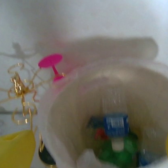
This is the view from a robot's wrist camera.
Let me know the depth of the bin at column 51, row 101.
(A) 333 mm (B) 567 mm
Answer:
A
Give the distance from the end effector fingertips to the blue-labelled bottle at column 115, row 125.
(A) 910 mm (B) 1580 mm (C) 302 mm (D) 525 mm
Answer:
C
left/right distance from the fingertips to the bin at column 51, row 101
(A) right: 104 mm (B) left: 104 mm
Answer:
B
